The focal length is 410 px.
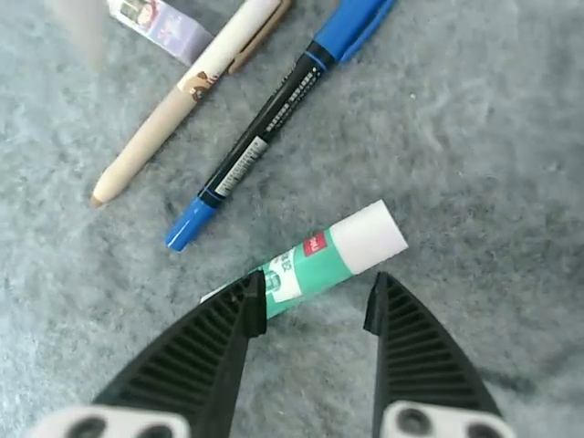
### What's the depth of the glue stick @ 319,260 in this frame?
0.149 m

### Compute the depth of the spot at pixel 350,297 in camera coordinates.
0.164 m

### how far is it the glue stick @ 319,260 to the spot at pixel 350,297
0.025 m

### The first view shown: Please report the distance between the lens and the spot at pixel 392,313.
0.113 m

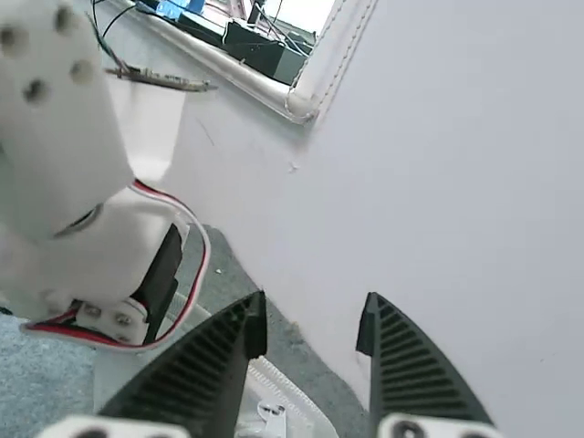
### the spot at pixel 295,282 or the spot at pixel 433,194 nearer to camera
the spot at pixel 433,194

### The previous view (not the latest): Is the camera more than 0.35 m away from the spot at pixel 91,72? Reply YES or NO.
NO

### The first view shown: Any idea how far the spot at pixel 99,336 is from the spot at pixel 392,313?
0.150 m

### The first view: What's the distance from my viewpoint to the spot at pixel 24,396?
0.208 m

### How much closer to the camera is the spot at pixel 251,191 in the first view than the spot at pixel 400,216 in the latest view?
0.308 m

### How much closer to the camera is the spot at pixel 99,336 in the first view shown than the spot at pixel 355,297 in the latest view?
0.324 m

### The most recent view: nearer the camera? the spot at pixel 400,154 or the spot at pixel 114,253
the spot at pixel 114,253

